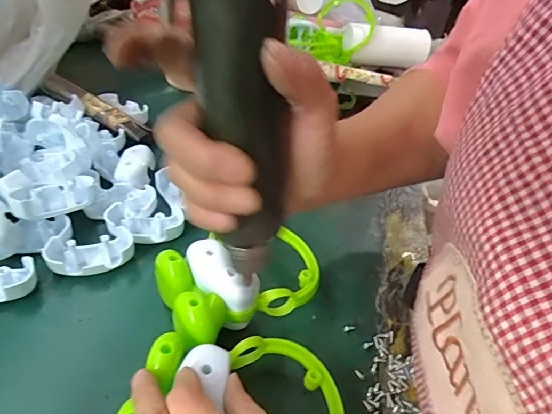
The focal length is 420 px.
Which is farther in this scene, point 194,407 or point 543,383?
point 194,407

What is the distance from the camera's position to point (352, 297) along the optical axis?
0.367 m

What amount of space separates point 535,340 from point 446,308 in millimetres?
76

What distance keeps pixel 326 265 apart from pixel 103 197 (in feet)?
0.699

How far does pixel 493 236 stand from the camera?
0.173m

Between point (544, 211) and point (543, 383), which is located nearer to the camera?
point (543, 383)

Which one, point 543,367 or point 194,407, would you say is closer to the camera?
point 543,367

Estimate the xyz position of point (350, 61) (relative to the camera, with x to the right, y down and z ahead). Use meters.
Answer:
(0.122, -0.238, 0.692)

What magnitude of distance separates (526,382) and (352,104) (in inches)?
25.39

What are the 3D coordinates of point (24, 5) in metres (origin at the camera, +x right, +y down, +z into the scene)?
(-0.254, -0.203, 0.420)

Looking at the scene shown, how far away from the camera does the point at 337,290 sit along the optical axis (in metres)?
0.369

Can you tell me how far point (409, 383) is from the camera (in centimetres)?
30.6

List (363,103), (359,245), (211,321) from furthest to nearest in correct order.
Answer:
(363,103), (359,245), (211,321)

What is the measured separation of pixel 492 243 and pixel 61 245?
316 millimetres

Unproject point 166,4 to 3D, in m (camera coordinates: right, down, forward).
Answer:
(-0.046, -0.085, 0.176)

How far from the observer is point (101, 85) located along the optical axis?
2.347ft

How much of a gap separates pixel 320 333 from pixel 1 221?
0.267m

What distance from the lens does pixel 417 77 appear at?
0.324 m

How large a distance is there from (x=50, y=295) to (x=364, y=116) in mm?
275

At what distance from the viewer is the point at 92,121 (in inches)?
17.72

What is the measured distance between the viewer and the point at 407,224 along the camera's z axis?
43.6cm

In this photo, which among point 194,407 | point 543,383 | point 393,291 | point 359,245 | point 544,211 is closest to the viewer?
point 543,383

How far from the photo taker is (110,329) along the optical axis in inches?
12.44
